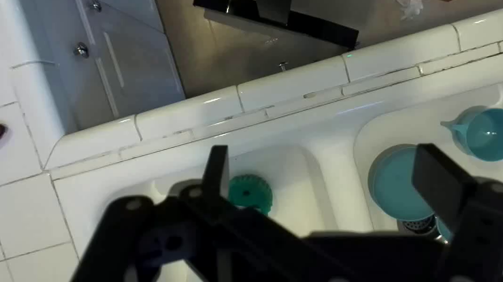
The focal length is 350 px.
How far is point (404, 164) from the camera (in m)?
0.677
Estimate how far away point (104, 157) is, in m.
0.517
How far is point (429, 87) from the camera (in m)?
0.488
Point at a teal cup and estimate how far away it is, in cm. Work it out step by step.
Pixel: (493, 134)
Edges: (472, 107), (499, 160)
Apparent span = √((499 − 472)² + (160 − 107)²) = 59 px
True span ≈ 10.9 cm
Distance = focal length × true span / apparent span = 350 × 10.9 / 59 = 64.7 cm
